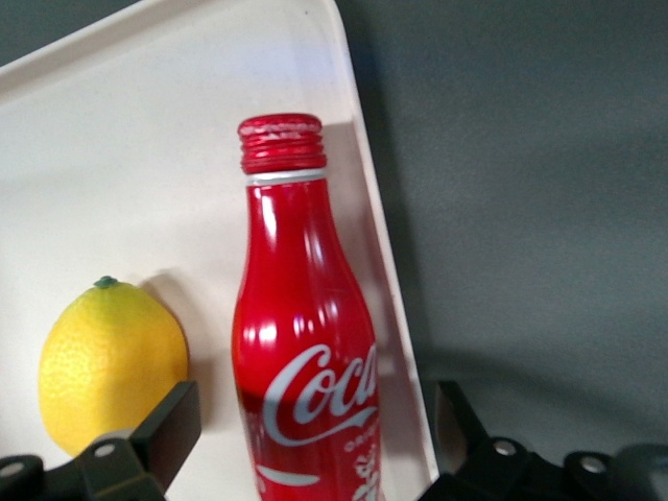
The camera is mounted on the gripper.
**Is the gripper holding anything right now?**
No, the gripper's jaws are open and don't appear to be holding anything.

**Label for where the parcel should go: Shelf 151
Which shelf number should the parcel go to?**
Shelf 151

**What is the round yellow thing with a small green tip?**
A lemon

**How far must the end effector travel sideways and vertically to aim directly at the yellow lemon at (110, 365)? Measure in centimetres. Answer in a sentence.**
Jog 8.0 centimetres to the left and 0.8 centimetres up.

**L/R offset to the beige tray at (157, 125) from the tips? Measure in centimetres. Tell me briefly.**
7.3 centimetres to the left.

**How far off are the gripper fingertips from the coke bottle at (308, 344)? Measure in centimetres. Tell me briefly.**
About 3.8 centimetres from the coke bottle at (308, 344).

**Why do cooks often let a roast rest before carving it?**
Resting helps the meat keep its juices when it is cut.

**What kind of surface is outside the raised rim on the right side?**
It is a plain dark grey surface.

